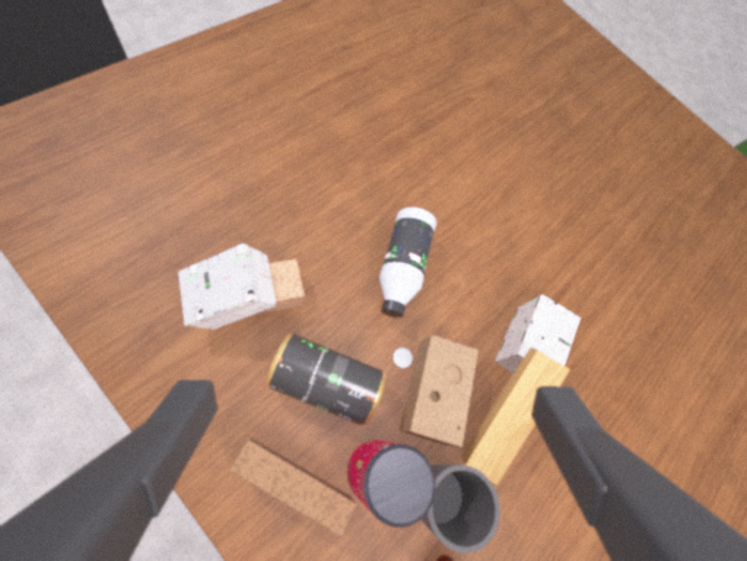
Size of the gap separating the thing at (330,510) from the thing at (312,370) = 5cm
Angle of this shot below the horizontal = 66°
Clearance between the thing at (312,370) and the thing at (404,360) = 4cm
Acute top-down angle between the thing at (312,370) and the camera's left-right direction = 21°
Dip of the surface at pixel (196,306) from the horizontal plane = 31°
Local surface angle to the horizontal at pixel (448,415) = 0°
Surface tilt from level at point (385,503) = 0°
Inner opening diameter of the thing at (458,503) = 7cm
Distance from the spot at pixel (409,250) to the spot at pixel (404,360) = 14cm
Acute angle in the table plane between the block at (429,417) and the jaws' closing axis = 75°
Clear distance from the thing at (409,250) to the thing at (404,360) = 4cm
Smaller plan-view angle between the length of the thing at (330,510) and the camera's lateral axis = 28°
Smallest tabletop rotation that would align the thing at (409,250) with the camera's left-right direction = 75°
